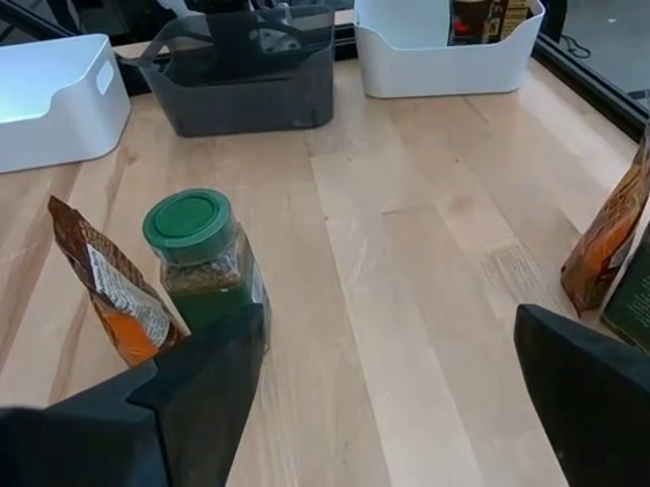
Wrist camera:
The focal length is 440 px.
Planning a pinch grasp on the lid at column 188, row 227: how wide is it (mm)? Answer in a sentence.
The true width of the lid at column 188, row 227 is 42 mm.
